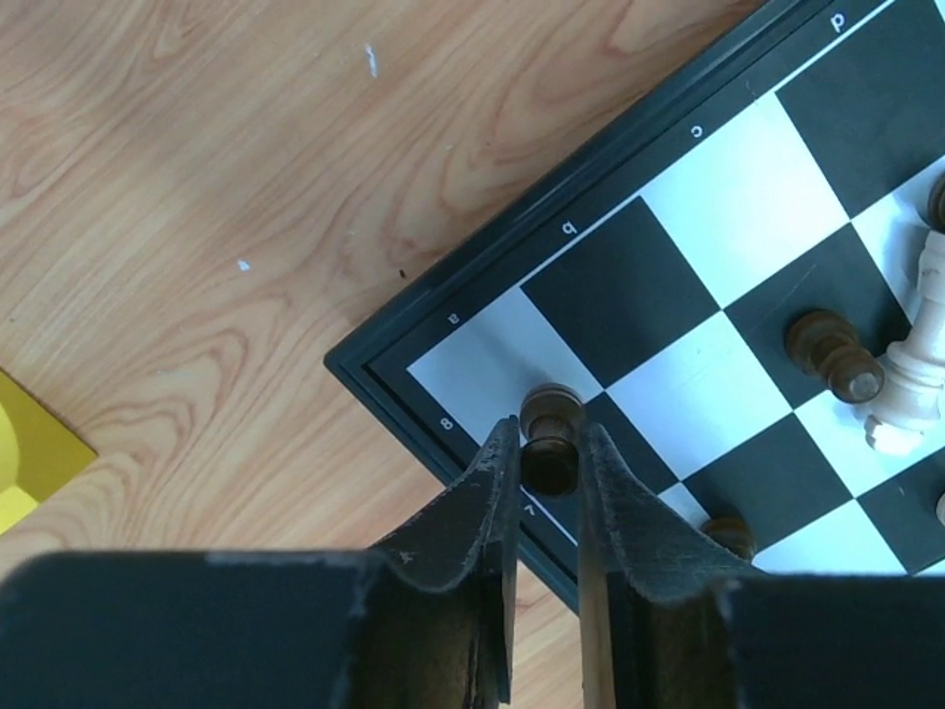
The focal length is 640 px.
The TCP must translate sideways to align with the chessboard located at (727, 220), by 4 centimeters right.
The gripper's remaining advance to be level with the chessboard located at (727, 220) is 4 centimeters.
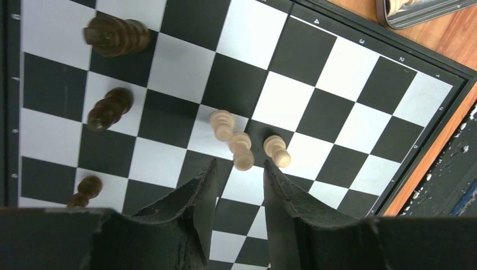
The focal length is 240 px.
The TCP must translate sideways to align with the metal tray located at (400, 19), by 11 centimeters right.
The gripper's remaining advance to be level with the metal tray located at (400, 19) is 9 centimeters.
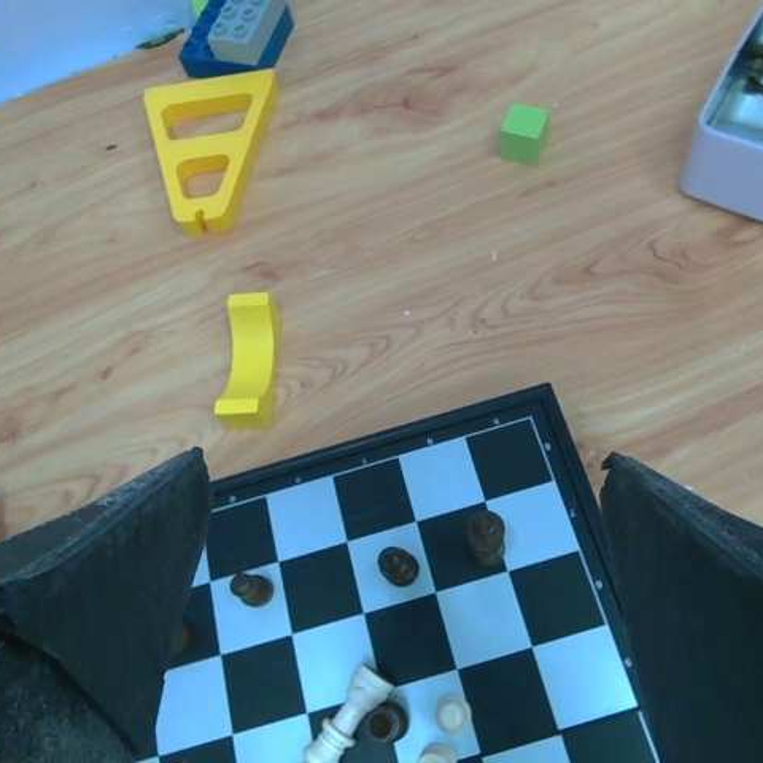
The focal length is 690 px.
The TCP must translate sideways to align with the chessboard located at (499, 635), by 4 centimeters right.
The gripper's remaining advance to be level with the chessboard located at (499, 635) is 3 centimeters.
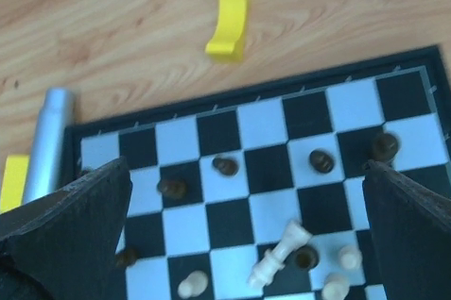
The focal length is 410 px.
The TCP must translate sideways to align with the chessboard located at (208, 229), by 3 centimeters left.
The gripper's remaining advance to be level with the chessboard located at (208, 229) is 5 centimeters.
